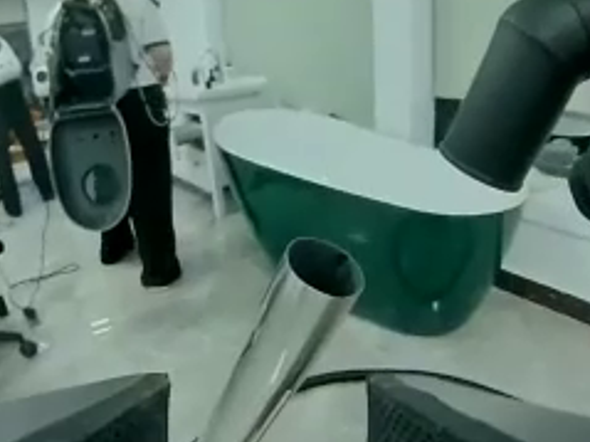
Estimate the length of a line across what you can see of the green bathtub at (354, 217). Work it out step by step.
Physical span ≈ 101.2 cm
Endpoints: (227, 172), (497, 269)
Span in the image = √((497 − 227)² + (269 − 172)²) = 287 px
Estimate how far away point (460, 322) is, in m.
1.213
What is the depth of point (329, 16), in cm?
194.2
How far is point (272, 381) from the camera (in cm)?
14.6
